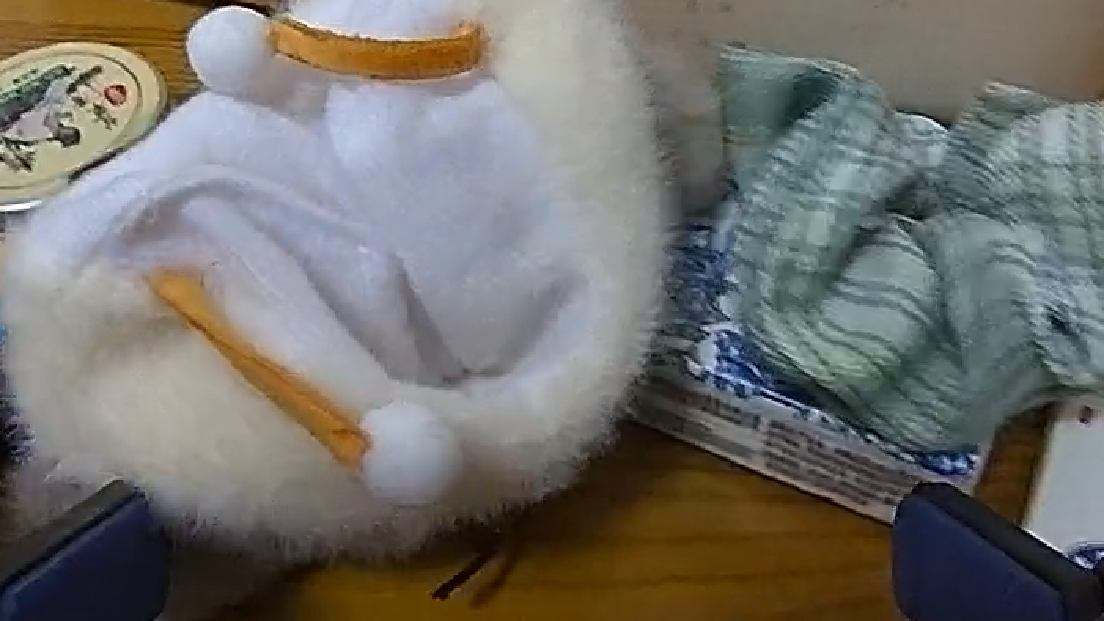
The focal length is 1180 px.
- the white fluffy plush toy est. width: 9.5 centimeters.
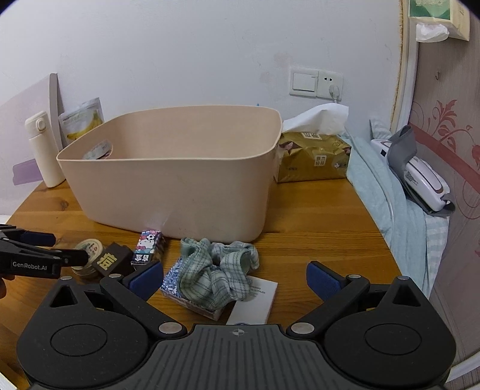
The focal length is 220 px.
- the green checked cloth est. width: 5.6 centimeters.
